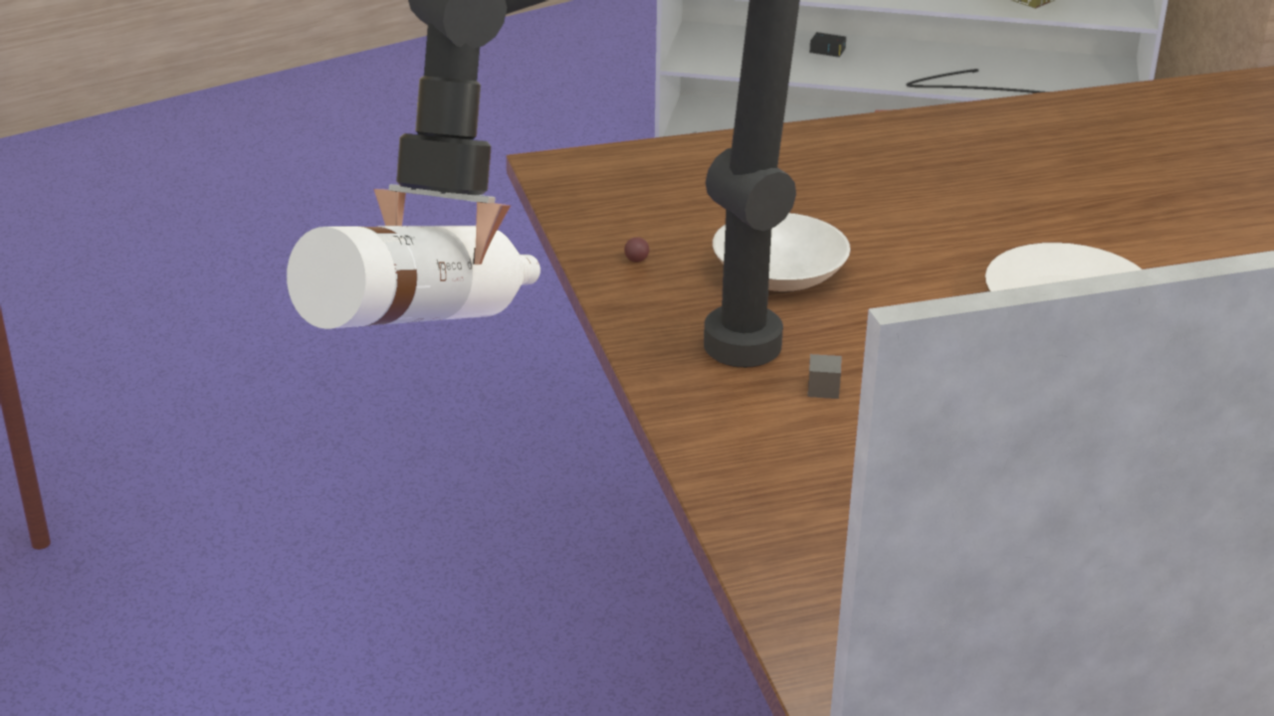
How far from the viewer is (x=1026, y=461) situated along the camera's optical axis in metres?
1.24

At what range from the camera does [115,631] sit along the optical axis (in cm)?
250.2

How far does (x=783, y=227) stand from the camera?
2146 millimetres

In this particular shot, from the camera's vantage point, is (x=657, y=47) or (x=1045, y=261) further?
(x=657, y=47)

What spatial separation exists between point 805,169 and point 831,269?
1.090 ft

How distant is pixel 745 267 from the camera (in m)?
1.88

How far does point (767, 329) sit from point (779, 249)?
0.756 feet

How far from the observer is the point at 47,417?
294.1 centimetres

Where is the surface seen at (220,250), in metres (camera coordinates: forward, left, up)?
(3.414, 0.794, 0.206)

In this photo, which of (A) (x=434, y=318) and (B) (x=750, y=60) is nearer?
(A) (x=434, y=318)

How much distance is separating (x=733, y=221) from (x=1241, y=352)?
0.71 meters

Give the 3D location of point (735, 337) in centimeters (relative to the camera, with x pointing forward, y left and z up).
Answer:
(191.9, -10.5, 2.2)

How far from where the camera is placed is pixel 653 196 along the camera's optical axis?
2.27 metres

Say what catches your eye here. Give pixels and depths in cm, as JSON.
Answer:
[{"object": "cube", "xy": [824, 376], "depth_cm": 187.1}]

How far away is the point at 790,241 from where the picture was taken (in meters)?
2.14

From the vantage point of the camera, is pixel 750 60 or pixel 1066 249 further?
pixel 1066 249

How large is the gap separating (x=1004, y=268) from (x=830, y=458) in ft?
1.40

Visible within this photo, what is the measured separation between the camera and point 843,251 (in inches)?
82.09
